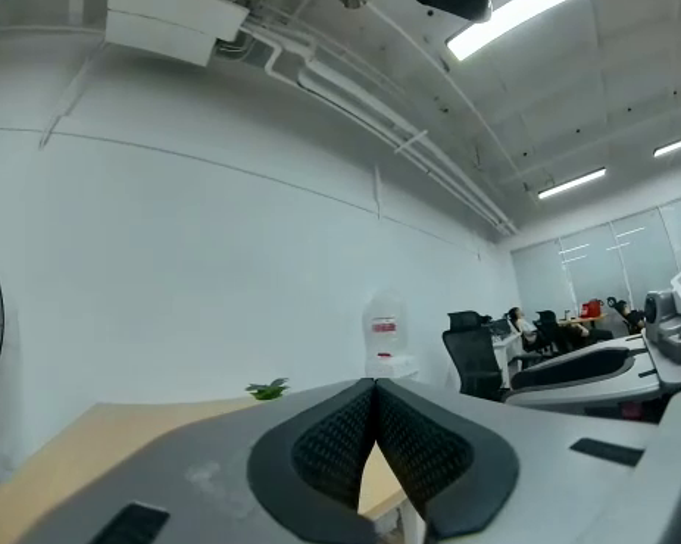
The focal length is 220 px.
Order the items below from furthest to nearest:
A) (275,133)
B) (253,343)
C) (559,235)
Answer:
1. (559,235)
2. (275,133)
3. (253,343)

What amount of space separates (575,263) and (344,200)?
14.946ft

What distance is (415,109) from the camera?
192.3 centimetres

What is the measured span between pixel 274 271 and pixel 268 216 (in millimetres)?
363

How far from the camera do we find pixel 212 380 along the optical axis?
39.47 inches

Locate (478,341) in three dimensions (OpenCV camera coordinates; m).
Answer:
(1.111, 0.578, 1.547)

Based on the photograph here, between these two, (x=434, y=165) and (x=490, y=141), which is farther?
(x=490, y=141)

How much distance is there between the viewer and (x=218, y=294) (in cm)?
113.0

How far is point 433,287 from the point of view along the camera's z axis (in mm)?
2309

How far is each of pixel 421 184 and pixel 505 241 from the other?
9.826 feet

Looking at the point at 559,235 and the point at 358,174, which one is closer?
the point at 358,174

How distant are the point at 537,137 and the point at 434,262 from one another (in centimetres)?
301.3

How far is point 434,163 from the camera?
7.024 feet

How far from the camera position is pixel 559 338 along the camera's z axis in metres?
1.995

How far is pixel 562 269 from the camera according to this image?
121.30 inches

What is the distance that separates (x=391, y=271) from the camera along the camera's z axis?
197.4 centimetres

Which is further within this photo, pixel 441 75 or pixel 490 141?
pixel 490 141

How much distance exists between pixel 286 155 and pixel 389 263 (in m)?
1.259

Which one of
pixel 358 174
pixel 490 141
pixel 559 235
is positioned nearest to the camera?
pixel 358 174

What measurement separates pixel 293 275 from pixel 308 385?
0.694 metres

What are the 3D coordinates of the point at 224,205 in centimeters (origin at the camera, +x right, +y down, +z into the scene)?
(-70.5, -39.9, 125.4)

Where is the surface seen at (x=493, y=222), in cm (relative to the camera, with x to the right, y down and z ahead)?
(270.7, -89.4, 334.7)

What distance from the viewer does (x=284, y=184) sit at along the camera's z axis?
153.8cm
